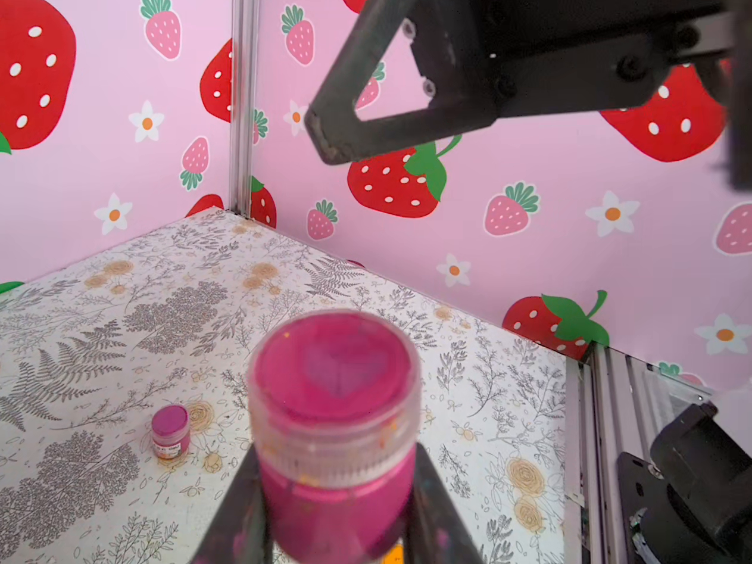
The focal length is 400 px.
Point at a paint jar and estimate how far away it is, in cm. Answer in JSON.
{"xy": [321, 511], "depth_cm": 6.6}
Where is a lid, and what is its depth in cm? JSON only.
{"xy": [305, 422], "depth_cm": 6.3}
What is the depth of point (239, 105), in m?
0.77
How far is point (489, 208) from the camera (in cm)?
62.3
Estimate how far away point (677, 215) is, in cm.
51.5
